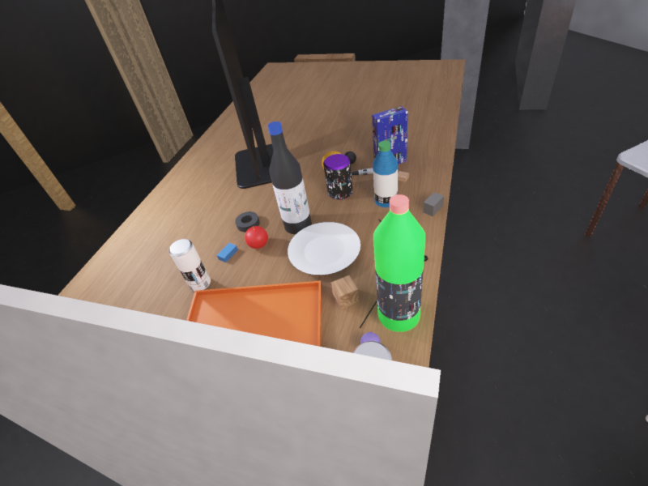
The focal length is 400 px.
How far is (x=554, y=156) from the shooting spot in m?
2.500

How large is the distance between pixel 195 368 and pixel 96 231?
2585mm

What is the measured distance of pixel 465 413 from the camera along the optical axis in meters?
1.494

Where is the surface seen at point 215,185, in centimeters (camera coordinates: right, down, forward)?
(-34.6, -18.5, 128.8)

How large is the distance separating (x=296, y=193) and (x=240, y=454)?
60.2cm

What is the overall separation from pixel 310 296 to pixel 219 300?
21.8cm

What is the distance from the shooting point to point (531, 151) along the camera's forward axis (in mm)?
2570

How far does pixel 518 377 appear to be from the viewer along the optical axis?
5.130 ft

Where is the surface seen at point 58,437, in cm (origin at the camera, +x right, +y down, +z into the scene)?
(-62.0, 45.6, 94.2)

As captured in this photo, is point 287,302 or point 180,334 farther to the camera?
point 287,302

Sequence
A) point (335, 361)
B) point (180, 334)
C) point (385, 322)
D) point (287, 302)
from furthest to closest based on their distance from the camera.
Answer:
point (287, 302) > point (385, 322) > point (180, 334) > point (335, 361)

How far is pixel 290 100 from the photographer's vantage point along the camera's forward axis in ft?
5.421

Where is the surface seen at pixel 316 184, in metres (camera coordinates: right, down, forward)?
(-0.023, -0.178, 1.222)

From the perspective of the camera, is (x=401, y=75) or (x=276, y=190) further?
(x=401, y=75)

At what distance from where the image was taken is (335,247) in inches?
40.00

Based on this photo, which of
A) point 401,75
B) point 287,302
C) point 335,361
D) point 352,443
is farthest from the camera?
point 401,75

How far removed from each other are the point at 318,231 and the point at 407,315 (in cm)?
36.6

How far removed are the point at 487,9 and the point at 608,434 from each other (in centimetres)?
199.9

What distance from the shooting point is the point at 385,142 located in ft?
3.301

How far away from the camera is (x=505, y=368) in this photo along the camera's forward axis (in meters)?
1.595

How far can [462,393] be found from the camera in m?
1.548

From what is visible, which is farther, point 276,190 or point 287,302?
point 276,190

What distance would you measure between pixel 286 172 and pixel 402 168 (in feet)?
1.429
